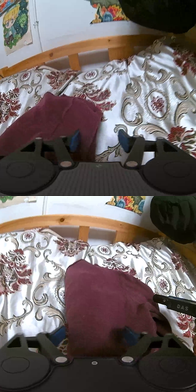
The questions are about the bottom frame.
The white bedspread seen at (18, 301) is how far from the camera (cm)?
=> 22.0
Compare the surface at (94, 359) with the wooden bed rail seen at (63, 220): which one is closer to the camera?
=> surface at (94, 359)
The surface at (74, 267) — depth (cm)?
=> 29.7
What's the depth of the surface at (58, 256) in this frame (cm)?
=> 39.1
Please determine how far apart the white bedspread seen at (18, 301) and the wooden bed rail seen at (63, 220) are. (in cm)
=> 39.6
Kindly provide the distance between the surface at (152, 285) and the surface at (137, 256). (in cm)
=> 14.7
